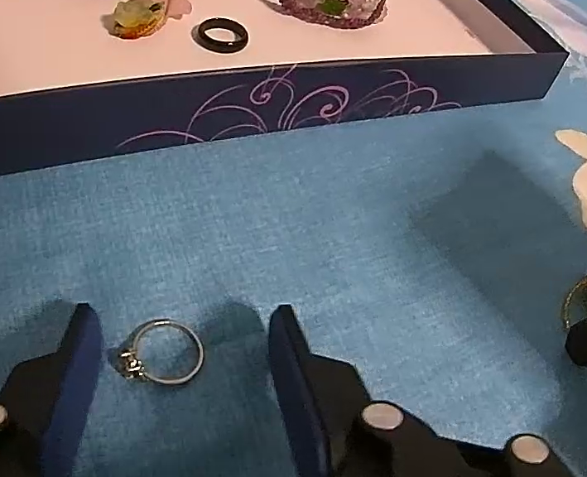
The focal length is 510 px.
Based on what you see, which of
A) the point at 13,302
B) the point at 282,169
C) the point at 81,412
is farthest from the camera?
the point at 282,169

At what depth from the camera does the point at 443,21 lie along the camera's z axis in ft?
0.903

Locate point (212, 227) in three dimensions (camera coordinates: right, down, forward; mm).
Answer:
(-24, -3, 150)

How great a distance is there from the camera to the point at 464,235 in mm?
176

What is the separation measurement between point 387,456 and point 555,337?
0.375 ft

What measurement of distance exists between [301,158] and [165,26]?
0.090m

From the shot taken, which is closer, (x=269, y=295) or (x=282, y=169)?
(x=269, y=295)

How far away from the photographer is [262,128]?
176 mm

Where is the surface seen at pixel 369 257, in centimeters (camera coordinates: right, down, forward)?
(2.4, 0.6, 15.9)

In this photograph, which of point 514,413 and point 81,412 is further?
point 514,413

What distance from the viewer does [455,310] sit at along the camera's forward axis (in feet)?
0.513

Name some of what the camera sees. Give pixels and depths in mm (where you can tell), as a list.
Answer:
- silver ring (162, 352)
- black ring (222, 36)
- small pendant (139, 16): 189 mm
- navy tray (220, 131): 168 mm

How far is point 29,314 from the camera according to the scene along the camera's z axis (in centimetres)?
11.8

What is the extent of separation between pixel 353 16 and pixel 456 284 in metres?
0.145

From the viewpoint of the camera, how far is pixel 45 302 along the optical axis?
0.121 m

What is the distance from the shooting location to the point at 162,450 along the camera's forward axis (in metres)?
0.109

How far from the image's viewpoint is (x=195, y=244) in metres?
0.145

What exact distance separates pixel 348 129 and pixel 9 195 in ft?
0.407
